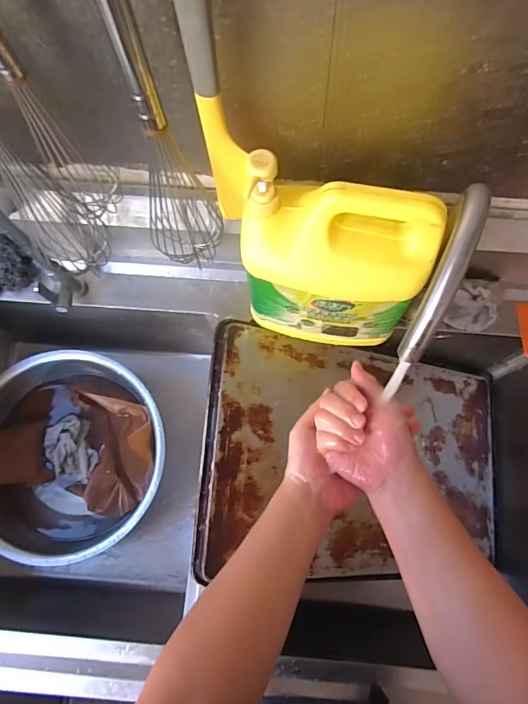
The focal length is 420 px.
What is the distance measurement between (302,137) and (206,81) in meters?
0.149

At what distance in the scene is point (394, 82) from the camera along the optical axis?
17.22 inches

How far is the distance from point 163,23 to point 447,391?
0.717m

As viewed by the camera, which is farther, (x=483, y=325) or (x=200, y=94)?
(x=483, y=325)

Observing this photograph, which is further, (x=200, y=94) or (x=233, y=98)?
(x=233, y=98)

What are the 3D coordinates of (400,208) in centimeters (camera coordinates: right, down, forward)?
(13.8, -14.2, 43.7)

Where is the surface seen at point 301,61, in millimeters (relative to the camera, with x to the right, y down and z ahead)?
(37, -272, 428)

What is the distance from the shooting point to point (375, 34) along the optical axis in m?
0.396

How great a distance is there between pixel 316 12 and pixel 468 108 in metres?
0.181

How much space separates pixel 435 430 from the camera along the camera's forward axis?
2.611ft

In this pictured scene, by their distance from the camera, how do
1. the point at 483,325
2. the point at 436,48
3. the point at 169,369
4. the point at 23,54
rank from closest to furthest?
the point at 436,48 → the point at 23,54 → the point at 483,325 → the point at 169,369

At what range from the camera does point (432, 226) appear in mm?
435

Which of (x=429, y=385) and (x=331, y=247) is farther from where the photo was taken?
(x=429, y=385)

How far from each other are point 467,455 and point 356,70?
68.9cm

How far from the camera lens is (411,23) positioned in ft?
1.255

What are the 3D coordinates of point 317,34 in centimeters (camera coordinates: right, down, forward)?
(4.9, -27.8, 40.2)

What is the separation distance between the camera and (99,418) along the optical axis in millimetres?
895

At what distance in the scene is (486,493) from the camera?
0.810 metres

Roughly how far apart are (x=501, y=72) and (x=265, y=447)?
1.685 feet

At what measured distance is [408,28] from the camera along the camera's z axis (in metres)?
0.387

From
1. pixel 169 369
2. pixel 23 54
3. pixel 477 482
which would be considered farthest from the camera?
pixel 169 369

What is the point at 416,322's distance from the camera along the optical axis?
1.223ft

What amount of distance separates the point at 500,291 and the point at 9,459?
944mm
